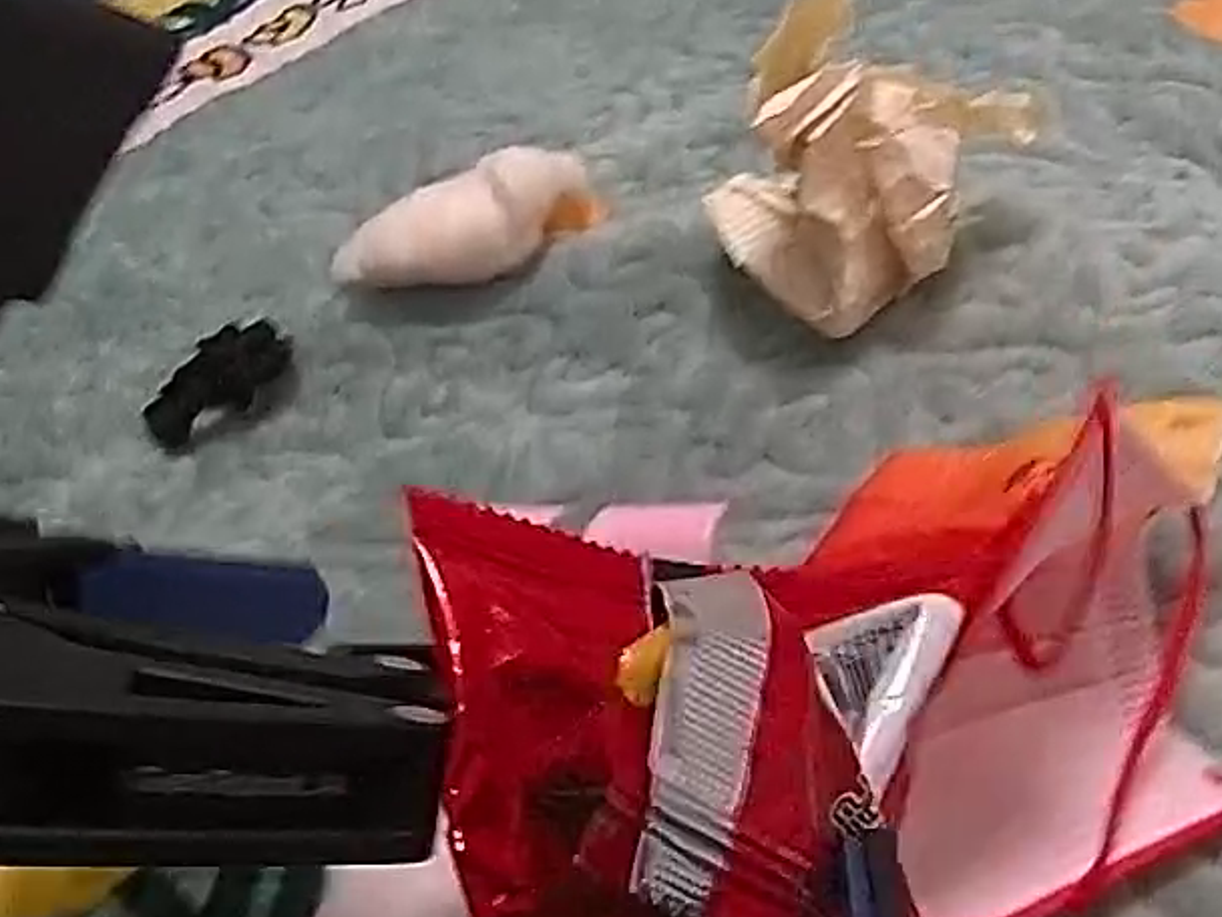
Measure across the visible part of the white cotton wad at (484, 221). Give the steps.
Physical span ≈ 7.9 cm
Opposite edges: (351, 285), (585, 173)
Span in pixels = √((585 − 351)² + (285 − 173)²) = 259 px
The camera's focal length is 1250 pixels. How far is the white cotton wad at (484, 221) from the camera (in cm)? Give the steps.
Depth = focal length × physical span / span in pixels = 1250 × 7.9 / 259 = 38.1 cm
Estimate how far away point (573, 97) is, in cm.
44.2
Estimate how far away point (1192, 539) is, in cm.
21.6
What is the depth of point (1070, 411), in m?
0.28
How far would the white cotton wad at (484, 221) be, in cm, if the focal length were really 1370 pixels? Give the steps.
Depth = focal length × physical span / span in pixels = 1370 × 7.9 / 259 = 41.8 cm
